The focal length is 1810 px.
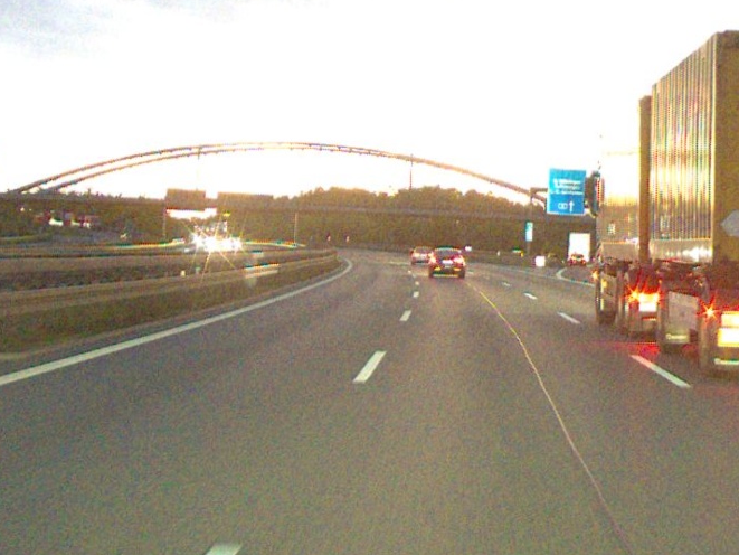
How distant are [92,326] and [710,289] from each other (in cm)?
1077

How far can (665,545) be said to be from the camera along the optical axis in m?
9.16

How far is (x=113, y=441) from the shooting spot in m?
14.0

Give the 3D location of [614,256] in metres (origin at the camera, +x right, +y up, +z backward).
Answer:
(4.80, 0.38, -35.05)

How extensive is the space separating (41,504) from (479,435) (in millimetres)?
4861

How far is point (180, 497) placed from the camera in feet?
35.8

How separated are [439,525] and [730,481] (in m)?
2.85

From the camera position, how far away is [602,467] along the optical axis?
12478mm

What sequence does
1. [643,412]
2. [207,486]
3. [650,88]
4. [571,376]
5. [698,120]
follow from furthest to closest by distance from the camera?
1. [650,88]
2. [698,120]
3. [571,376]
4. [643,412]
5. [207,486]

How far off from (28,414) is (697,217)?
9.93 m

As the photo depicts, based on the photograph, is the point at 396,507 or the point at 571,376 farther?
the point at 571,376

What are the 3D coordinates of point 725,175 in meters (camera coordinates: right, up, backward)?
(4.04, 1.10, -20.26)

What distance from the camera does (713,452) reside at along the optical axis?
13.4 meters

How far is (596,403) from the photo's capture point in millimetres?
17637

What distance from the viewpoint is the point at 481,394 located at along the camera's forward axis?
18.6m

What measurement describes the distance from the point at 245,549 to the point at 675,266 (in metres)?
17.9

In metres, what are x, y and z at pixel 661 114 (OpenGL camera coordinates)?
(4.67, 2.49, -28.62)

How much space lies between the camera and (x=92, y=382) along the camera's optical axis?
1974 cm

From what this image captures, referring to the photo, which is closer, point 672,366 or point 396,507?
point 396,507

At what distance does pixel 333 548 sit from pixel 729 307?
1192cm

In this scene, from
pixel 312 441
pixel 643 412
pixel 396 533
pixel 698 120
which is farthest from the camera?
pixel 698 120

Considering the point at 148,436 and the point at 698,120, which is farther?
the point at 698,120

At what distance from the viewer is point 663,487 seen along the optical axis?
448 inches
